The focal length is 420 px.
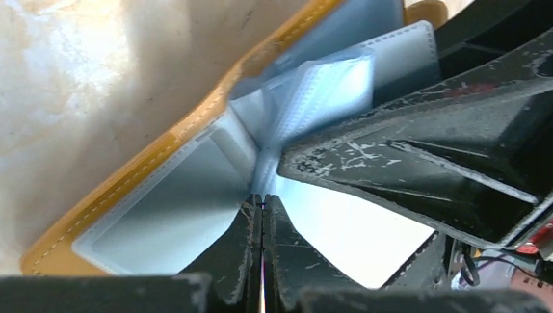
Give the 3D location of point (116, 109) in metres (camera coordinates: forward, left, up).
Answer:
(0.127, 0.050, 0.015)

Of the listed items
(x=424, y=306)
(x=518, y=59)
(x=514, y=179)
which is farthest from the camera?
(x=514, y=179)

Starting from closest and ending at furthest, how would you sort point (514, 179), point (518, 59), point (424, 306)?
point (424, 306) → point (518, 59) → point (514, 179)

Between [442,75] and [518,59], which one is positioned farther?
[442,75]

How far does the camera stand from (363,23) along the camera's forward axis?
0.456 feet

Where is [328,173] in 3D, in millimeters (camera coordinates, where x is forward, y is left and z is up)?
(133, -16, -5)

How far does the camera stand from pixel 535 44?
4.28 inches

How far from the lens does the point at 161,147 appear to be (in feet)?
0.428

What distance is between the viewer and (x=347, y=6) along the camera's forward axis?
0.438 feet

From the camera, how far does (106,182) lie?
0.423 ft

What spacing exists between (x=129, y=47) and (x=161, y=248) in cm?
6.9

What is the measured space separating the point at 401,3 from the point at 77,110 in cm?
11.2

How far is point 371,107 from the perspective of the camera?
127 millimetres

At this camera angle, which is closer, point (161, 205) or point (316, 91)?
point (316, 91)

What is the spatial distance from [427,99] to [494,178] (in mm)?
35

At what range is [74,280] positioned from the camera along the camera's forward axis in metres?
0.034

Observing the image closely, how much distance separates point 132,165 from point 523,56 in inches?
4.54

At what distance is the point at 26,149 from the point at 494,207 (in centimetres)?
14.4

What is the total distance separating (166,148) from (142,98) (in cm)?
1.8

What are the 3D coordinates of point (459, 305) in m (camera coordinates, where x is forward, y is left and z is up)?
(0.033, -0.014, -0.012)

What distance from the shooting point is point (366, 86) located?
0.120 meters

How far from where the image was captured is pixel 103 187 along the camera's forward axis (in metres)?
0.127
